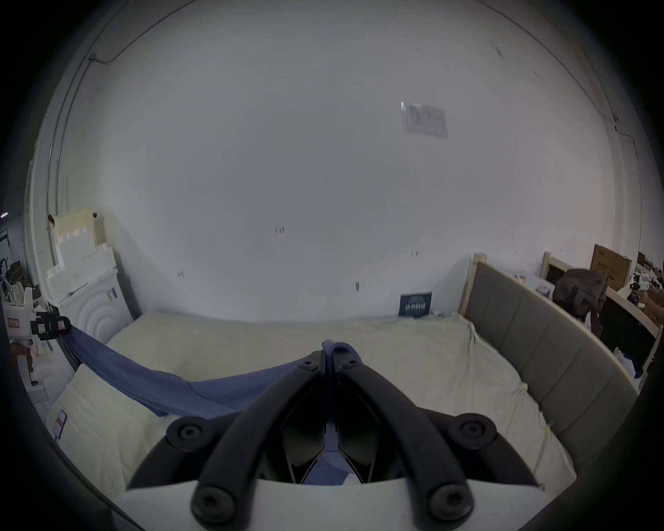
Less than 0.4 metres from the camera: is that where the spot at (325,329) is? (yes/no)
no
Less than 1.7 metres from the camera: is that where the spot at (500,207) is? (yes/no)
yes
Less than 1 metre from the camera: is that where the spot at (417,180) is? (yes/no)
yes
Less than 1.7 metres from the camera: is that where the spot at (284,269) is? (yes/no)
yes
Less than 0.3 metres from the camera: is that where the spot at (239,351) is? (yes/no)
no
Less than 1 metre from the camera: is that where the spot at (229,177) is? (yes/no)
yes
